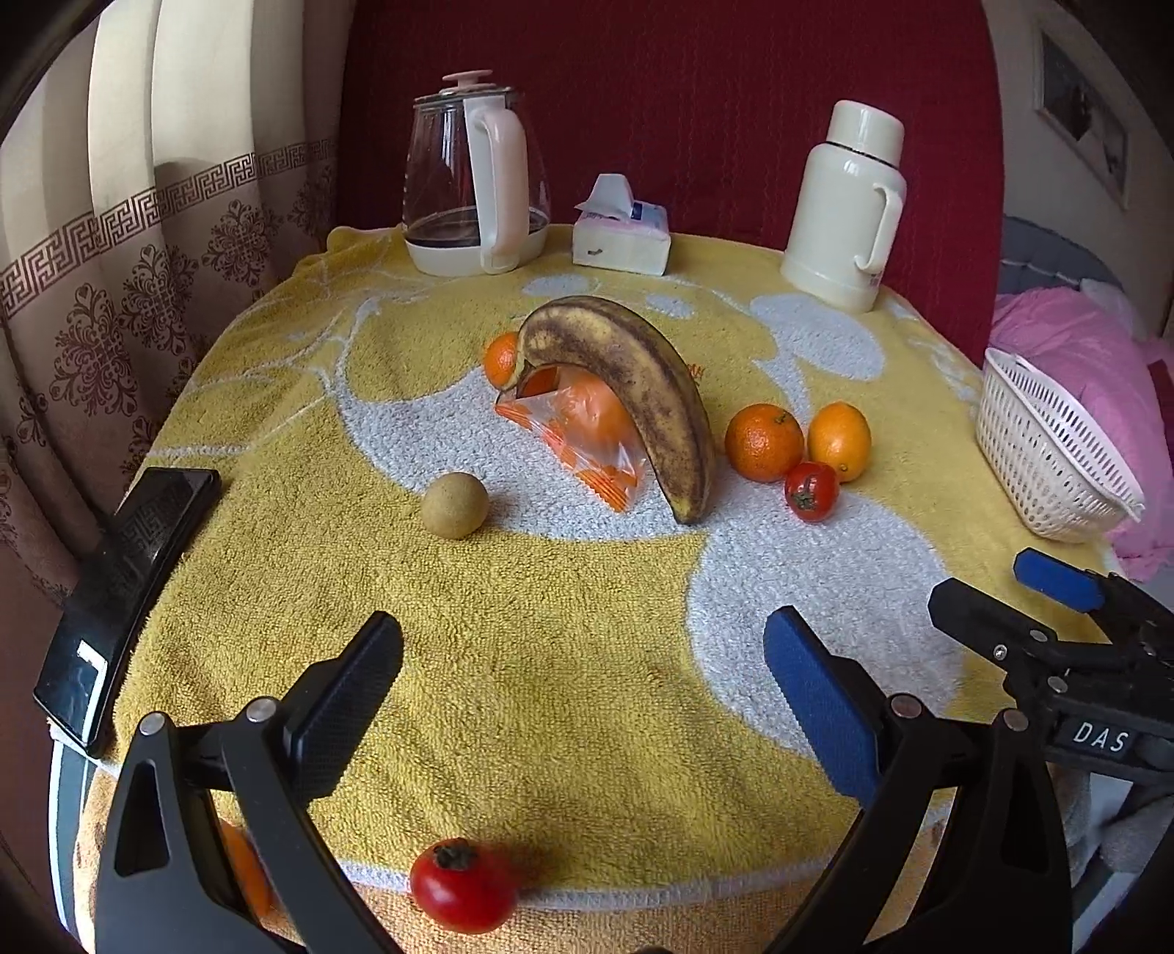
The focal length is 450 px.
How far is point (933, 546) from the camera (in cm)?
18.9
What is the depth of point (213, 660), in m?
0.12
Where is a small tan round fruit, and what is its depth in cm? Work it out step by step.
Pixel: (456, 505)
Opposite edges: (420, 506), (491, 506)
Size in the image = 491 - 420 = 71 px
Physical size ≈ 2.9 cm
Depth = focal length · physical size / size in the image = 450 · 2.9 / 71 = 18.4 cm
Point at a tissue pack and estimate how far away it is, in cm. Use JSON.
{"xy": [622, 235], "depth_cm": 38.2}
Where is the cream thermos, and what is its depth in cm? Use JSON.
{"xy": [848, 206], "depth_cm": 34.5}
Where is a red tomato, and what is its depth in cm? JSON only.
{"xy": [811, 490], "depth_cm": 18.8}
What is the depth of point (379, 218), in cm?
84.1
